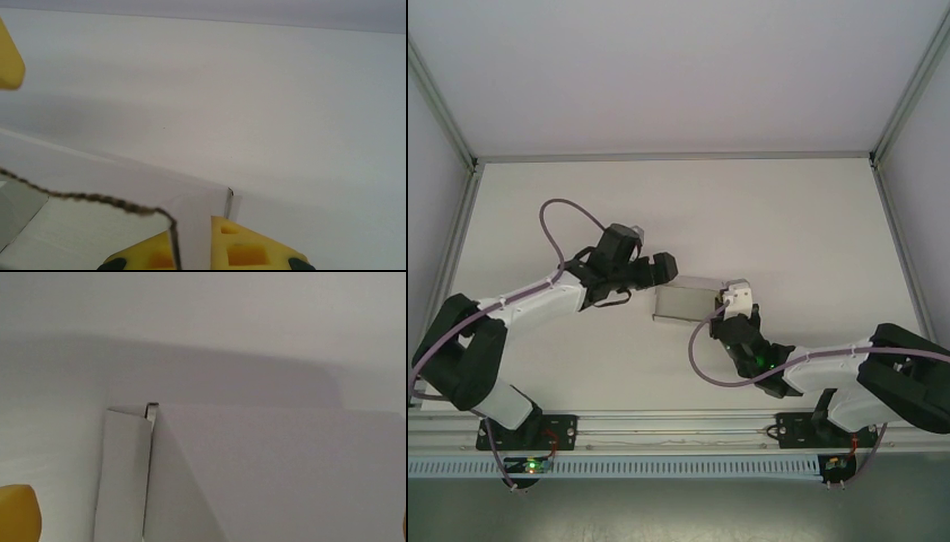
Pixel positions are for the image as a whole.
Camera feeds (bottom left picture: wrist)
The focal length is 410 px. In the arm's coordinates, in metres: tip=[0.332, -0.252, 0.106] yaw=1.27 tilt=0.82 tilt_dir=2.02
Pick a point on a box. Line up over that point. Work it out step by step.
Box: pixel (308, 512)
Going straight down, the gripper lands at: (89, 452)
Error right in the image ≈ 0.045 m
Error up in the image ≈ -0.014 m
Image right, in the arm's axes = (cos(yaw), sin(yaw)) = (cos(1.27), sin(1.27)) = (0.296, 0.955)
Image up, in the arm's axes = (-sin(yaw), cos(yaw)) = (-0.955, 0.296)
Move = error right · image right + error up · image up = 0.045 · (0.296, 0.955) + (-0.014) · (-0.955, 0.296) = (0.027, 0.039) m
Goal = tip + move = (0.332, -0.252) + (0.027, 0.039) = (0.359, -0.213) m
Distance to move = √(0.027² + 0.039²) = 0.047 m
Lined up to begin with (within 0.02 m)? 0.047 ≥ 0.02, so no
